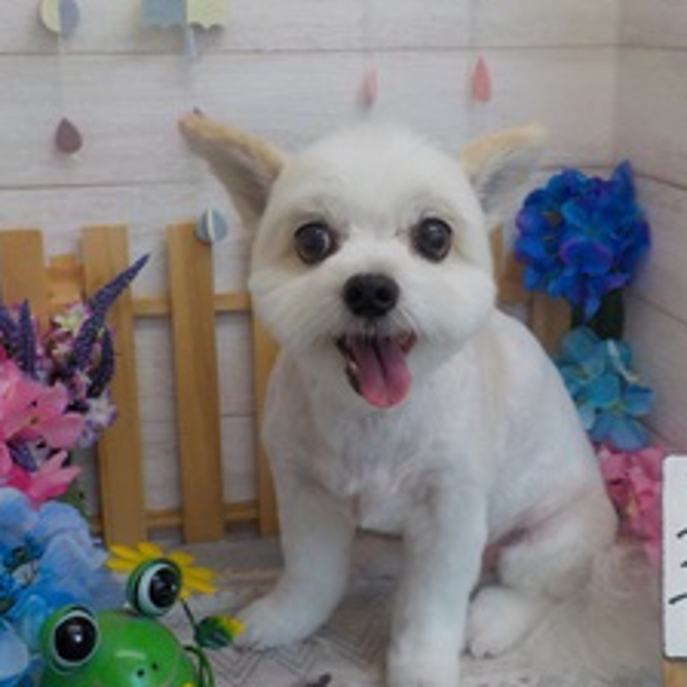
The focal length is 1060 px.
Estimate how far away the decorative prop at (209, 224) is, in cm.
86.9
